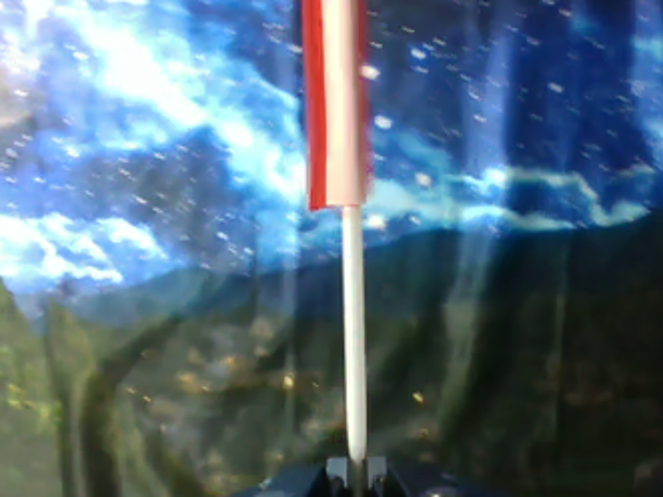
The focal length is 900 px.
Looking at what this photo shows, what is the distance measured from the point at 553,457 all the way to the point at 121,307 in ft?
1.17

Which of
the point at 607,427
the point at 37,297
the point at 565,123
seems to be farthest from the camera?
the point at 37,297

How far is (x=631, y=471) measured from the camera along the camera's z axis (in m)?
0.69

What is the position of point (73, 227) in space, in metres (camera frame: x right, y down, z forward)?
(-0.201, -0.017, 0.715)

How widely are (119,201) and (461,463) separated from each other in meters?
0.34

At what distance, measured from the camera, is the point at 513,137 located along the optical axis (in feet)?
2.13

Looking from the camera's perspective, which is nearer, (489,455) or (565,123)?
(565,123)

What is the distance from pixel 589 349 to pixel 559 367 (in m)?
0.03

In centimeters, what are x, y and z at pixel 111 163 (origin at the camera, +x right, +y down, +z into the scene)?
(-16.8, -6.5, 70.0)

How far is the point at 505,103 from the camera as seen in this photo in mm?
646

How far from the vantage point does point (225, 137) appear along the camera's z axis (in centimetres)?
68.2

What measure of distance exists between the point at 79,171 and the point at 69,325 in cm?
12.5

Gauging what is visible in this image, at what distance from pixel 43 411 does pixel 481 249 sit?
38.0 cm

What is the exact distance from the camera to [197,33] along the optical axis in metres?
0.67

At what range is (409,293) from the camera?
68.7 cm

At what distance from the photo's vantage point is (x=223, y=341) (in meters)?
0.72

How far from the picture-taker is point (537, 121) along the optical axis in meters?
0.65

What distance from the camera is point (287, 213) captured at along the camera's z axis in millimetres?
688

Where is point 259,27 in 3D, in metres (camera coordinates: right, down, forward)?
(-0.053, -0.162, 0.660)

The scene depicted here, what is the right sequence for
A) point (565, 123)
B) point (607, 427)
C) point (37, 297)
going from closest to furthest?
point (565, 123) < point (607, 427) < point (37, 297)

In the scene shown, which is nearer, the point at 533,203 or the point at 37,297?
the point at 533,203

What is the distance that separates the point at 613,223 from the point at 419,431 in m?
0.22

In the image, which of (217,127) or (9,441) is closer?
(217,127)
